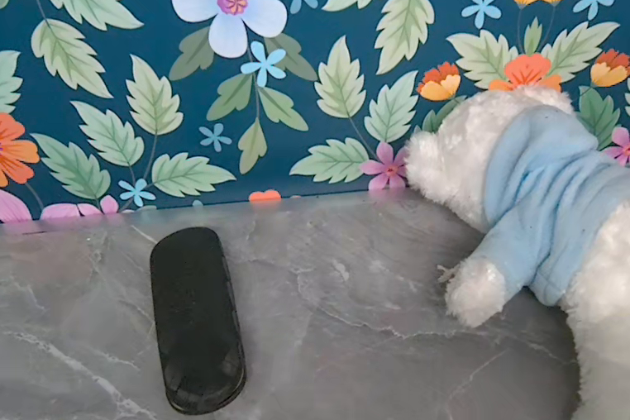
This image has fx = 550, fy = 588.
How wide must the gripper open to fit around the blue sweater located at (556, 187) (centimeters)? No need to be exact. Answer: 9 centimeters
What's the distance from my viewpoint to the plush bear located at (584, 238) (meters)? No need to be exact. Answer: 0.37 meters
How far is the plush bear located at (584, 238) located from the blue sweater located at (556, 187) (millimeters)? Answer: 40 millimeters
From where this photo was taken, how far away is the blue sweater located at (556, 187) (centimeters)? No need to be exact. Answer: 39 centimeters
